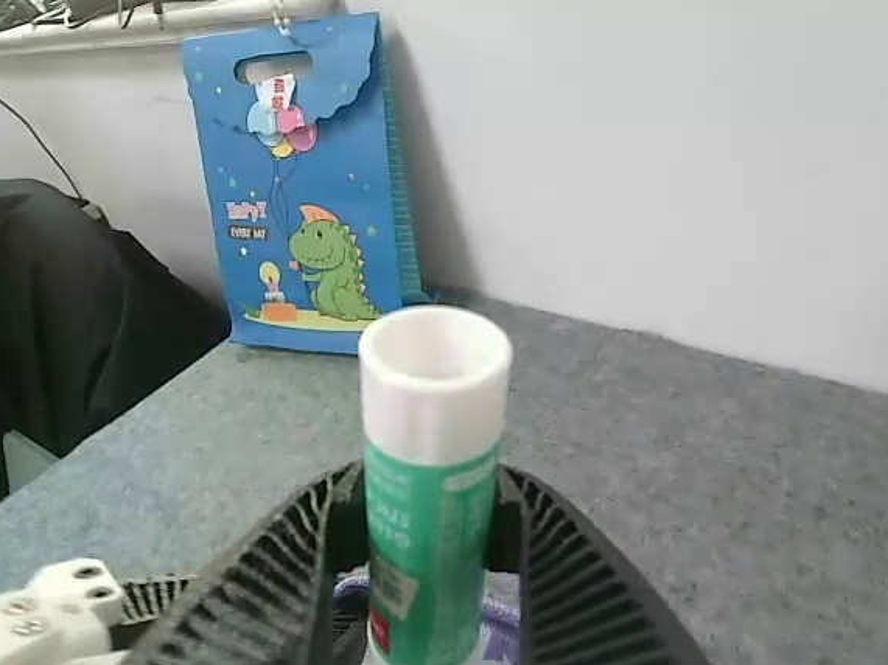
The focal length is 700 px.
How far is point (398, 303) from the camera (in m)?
0.579
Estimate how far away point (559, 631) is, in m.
0.090
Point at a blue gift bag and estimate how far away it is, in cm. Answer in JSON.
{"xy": [314, 174], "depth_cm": 57.3}
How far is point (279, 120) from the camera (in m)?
0.567
